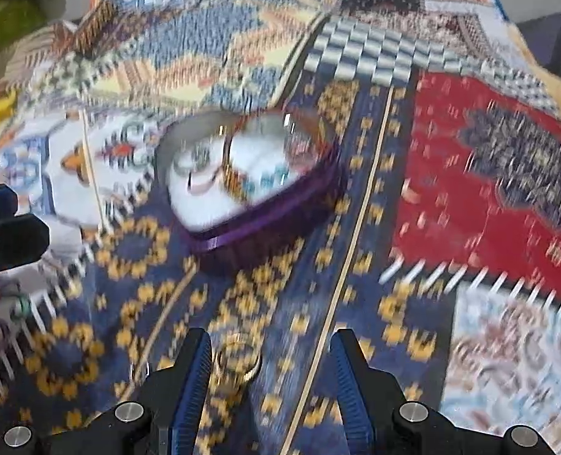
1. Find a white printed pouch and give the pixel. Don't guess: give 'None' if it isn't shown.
None
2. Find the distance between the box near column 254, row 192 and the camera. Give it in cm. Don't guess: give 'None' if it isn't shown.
17.8 centimetres
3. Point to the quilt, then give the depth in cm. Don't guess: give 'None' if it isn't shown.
column 511, row 186, 18.6 centimetres
